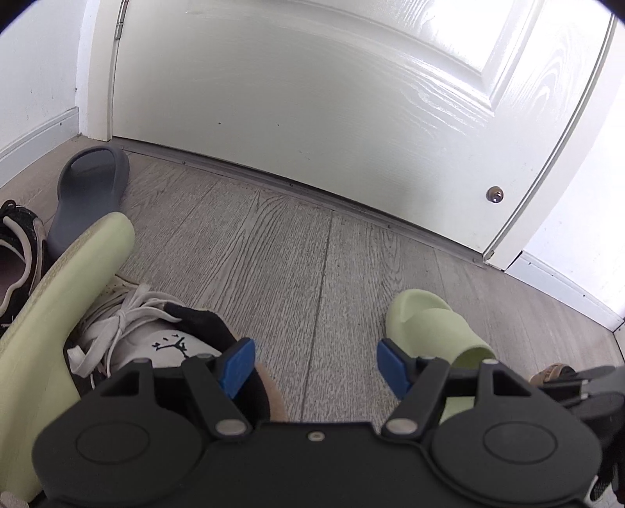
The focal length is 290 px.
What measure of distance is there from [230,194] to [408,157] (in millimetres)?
289

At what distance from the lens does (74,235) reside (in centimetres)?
23.4

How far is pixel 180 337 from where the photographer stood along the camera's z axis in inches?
5.97

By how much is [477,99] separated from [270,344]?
1.468 feet

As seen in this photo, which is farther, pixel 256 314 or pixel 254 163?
pixel 254 163

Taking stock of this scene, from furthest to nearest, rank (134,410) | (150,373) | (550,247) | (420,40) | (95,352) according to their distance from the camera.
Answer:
(550,247) > (420,40) > (95,352) > (150,373) > (134,410)

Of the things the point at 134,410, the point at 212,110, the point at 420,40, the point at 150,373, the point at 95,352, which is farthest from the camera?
the point at 212,110

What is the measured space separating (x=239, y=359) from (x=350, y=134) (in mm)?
395

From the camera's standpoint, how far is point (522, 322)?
439 mm

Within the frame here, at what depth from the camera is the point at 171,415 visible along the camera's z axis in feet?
0.20

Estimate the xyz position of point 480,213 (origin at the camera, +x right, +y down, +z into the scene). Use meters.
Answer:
(0.304, -0.105, 0.467)

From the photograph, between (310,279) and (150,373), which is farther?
(310,279)

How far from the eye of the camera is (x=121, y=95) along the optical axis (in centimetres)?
37.1

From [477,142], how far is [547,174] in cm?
16.2

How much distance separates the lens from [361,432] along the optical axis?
0.06 m

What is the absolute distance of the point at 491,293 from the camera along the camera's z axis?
18.46 inches

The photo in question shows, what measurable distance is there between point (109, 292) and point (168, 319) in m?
0.06

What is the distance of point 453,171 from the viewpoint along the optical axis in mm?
424

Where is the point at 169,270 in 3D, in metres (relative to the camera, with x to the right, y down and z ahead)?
(-0.165, 0.000, 0.293)

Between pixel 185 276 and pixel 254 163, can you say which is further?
pixel 254 163

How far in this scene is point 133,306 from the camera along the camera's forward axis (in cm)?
15.7

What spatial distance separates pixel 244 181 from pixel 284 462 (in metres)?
0.47

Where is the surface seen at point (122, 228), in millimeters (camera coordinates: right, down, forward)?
(-140, -31, 172)
